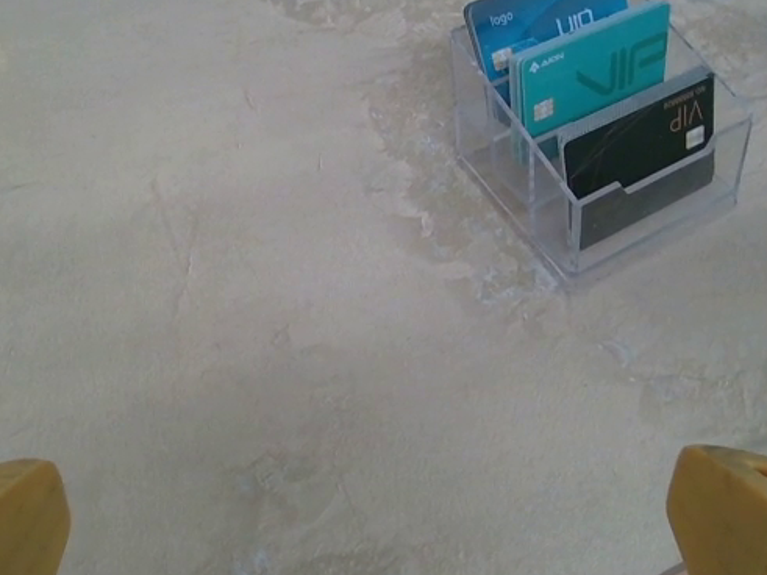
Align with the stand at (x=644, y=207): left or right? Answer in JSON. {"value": "right"}
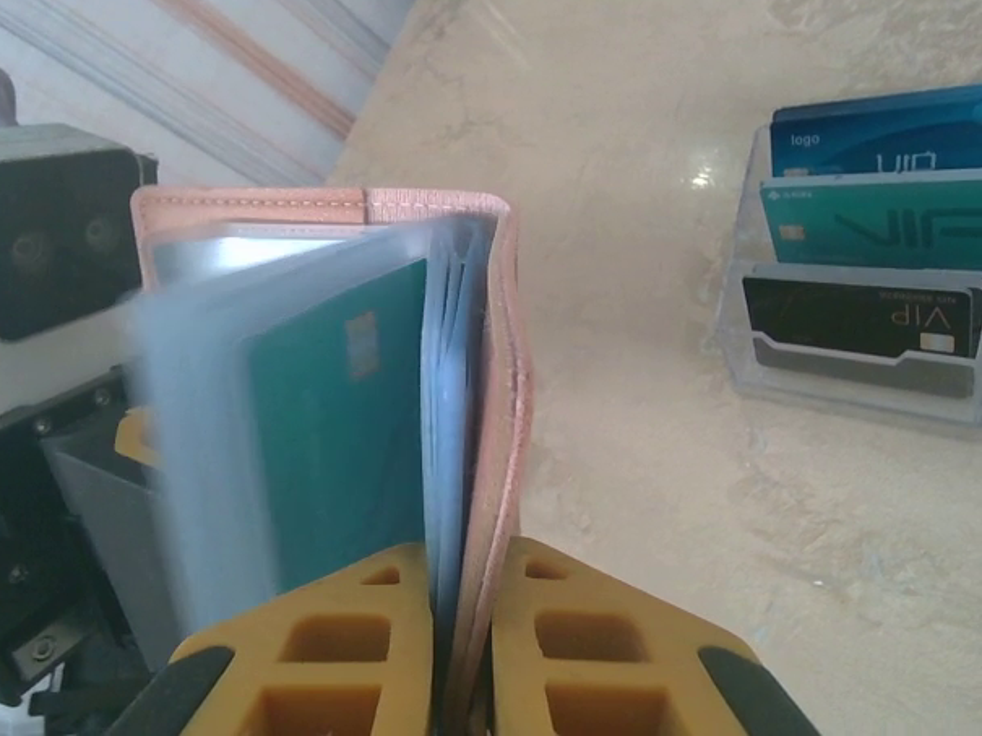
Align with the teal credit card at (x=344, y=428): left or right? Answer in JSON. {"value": "left"}
